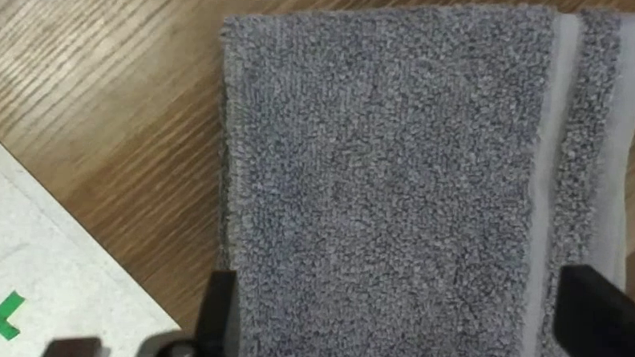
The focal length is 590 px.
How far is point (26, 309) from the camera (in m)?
0.960
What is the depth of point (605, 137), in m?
0.252
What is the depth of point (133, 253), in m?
0.264
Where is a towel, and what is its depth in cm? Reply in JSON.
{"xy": [389, 178], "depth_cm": 25.9}
